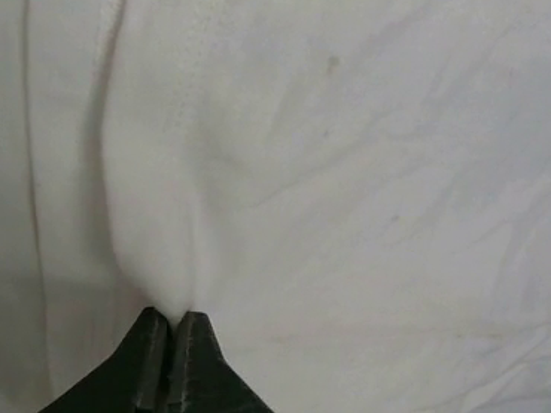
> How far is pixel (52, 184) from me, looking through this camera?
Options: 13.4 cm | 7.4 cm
13.4 cm
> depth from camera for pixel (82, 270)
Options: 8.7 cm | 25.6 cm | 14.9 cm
14.9 cm
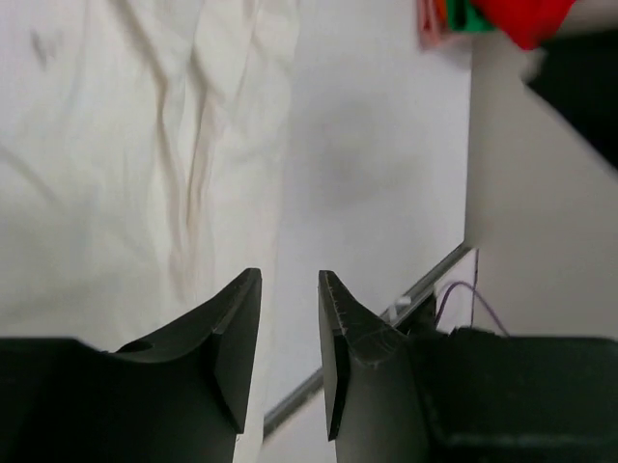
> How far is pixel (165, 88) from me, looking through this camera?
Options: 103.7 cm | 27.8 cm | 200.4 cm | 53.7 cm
27.8 cm
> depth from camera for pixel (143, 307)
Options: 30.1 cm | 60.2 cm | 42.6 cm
30.1 cm
